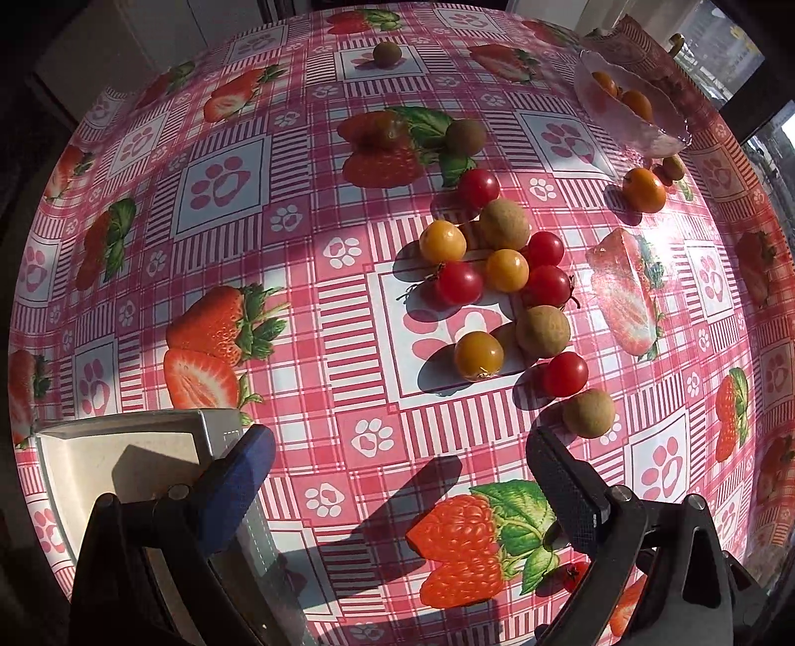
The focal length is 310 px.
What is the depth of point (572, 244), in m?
0.160
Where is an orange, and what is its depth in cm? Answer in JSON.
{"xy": [644, 191], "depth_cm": 14.4}
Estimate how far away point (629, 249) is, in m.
0.161
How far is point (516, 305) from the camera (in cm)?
15.3
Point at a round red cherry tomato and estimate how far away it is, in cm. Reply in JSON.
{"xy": [459, 283], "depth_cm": 13.6}
